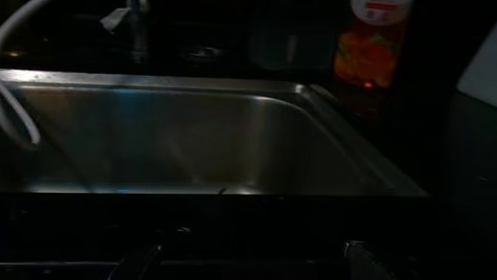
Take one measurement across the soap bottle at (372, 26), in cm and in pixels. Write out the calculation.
Real size ≈ 7.5 cm
Edge pixels: (351, 21), (403, 35)
Apparent size = √((403 - 351)² + (35 - 21)²) = 54 px
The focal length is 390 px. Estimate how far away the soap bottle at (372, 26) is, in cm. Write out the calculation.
Depth = focal length · real size / apparent size = 390 · 7.5 / 54 = 54.2 cm
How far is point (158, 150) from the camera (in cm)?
66.8
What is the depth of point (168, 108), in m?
0.635
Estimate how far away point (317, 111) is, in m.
0.556
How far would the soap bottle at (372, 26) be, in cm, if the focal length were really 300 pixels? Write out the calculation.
Depth = focal length · real size / apparent size = 300 · 7.5 / 54 = 41.7 cm
